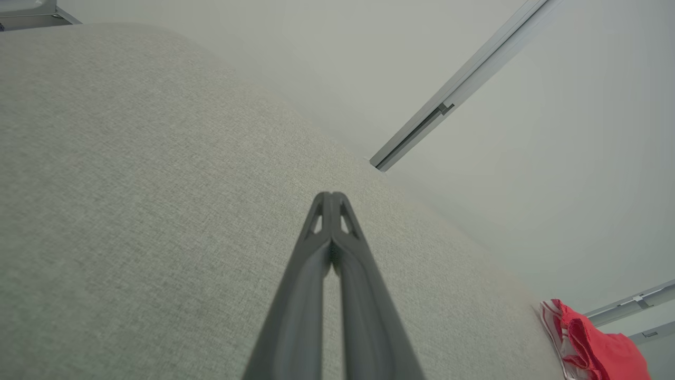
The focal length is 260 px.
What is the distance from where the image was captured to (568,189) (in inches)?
28.29

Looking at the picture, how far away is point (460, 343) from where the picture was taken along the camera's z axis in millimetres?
278

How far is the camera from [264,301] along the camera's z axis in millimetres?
188

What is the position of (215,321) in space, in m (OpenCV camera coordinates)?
(-0.078, 0.089, 0.162)

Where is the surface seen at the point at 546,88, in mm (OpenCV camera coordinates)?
(496, -222, 595)

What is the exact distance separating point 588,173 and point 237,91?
89.9 cm

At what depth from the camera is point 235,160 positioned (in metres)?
0.260

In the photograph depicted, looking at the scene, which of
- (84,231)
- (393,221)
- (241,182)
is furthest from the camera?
(393,221)

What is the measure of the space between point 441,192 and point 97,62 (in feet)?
2.632

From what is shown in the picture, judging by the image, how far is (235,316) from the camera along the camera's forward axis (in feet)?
0.561

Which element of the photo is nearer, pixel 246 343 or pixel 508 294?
pixel 246 343

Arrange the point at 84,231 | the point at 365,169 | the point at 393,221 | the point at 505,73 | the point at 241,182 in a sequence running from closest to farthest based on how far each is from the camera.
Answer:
the point at 84,231 → the point at 241,182 → the point at 393,221 → the point at 365,169 → the point at 505,73

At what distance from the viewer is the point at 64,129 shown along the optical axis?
0.594ft

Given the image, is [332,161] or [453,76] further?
[453,76]

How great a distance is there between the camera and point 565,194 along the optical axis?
2.385 feet

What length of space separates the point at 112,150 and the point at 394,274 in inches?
11.23

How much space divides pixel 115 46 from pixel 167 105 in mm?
114

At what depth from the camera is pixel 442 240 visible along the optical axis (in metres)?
0.421

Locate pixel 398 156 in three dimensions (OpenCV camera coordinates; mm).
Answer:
(181, -75, 759)

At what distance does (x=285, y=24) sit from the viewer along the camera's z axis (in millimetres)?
608

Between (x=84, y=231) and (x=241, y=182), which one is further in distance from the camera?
(x=241, y=182)

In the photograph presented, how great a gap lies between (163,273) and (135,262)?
0.69 inches

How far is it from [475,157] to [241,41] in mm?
697
